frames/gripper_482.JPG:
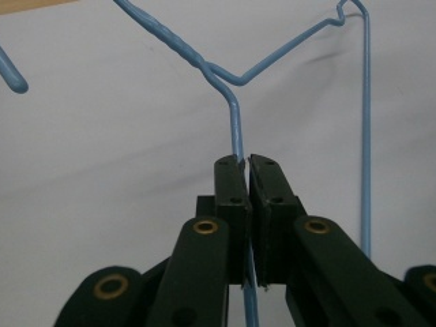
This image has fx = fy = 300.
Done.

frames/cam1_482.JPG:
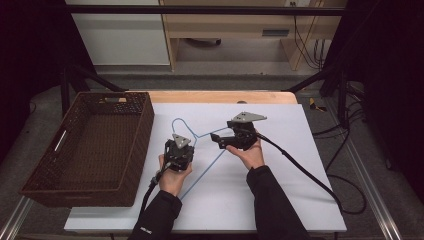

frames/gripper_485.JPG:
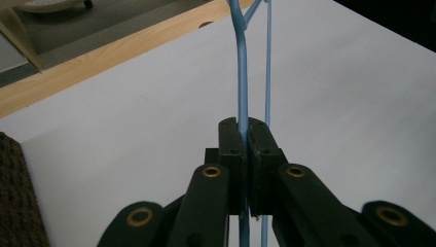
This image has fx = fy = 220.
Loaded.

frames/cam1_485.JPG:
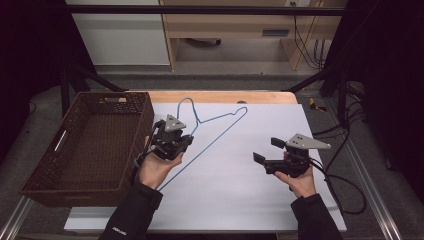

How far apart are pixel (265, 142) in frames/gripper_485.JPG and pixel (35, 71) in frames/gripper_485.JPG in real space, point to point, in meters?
1.576 m

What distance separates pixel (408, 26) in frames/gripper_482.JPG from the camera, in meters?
0.265 m

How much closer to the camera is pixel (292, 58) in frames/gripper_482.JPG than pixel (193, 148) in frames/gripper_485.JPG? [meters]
0.055 m

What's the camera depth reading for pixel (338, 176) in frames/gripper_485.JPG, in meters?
0.267 m

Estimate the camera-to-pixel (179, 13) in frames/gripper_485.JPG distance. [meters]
1.507 m

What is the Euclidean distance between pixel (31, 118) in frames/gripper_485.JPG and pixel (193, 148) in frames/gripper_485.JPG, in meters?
0.247 m

